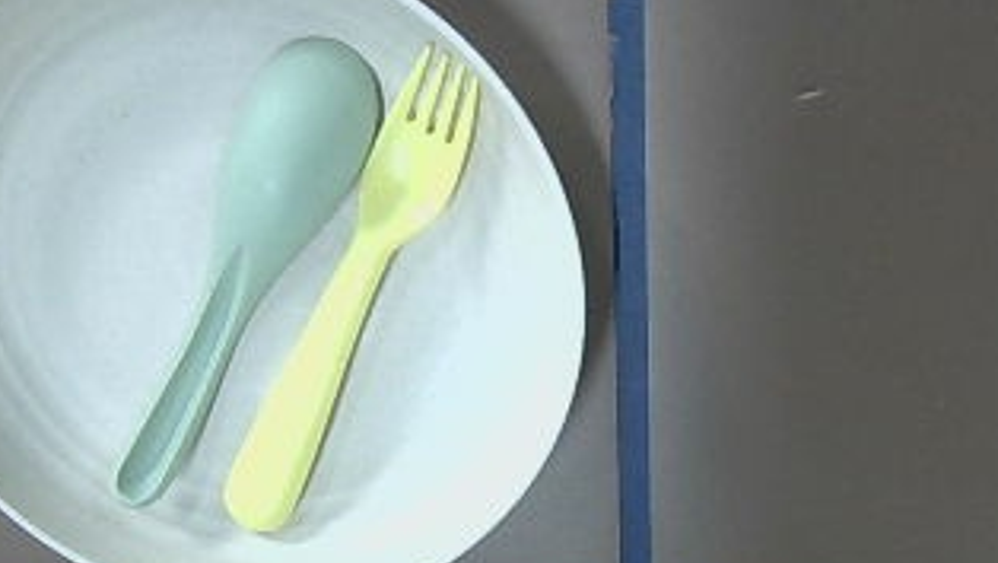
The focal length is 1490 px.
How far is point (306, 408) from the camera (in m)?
0.436
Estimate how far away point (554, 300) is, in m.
0.421
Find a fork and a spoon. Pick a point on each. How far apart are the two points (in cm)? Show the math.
Fork: at (424, 132), depth ≈ 40.6 cm
Spoon: at (303, 128), depth ≈ 40.2 cm
Difference across the image ≈ 3.2 cm
Depth difference = 40.6 - 40.2 = 0.4 cm
Straight-line distance = sqrt(difference across the image^2 + depth difference^2) = sqrt(3.2^2 + 0.4^2) = 3.2 cm
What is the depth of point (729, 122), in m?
0.418
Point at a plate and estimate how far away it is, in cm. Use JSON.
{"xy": [42, 170], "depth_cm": 42.5}
